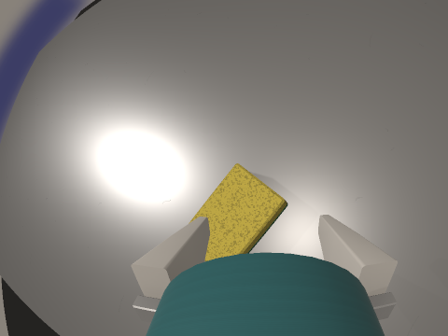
In the gripper's forward direction, the gap from the tips to the sponge measures 7.0 centimetres.
The off-center distance of the sponge from the gripper centerline is 2.0 centimetres left.
